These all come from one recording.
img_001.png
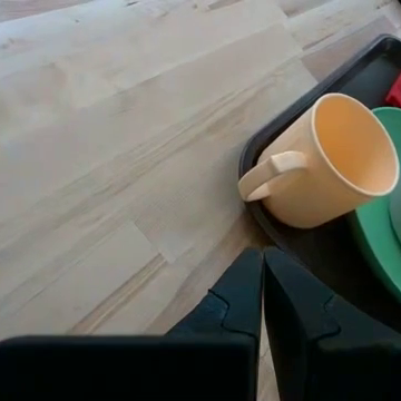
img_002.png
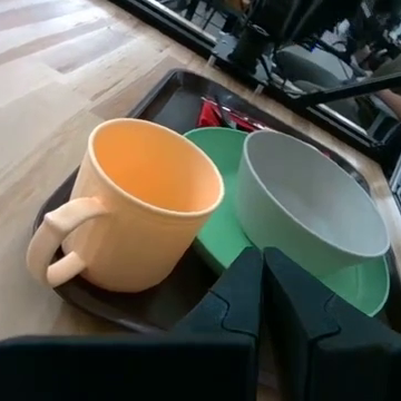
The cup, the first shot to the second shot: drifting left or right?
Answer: Left
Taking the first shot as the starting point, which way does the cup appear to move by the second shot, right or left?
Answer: Left
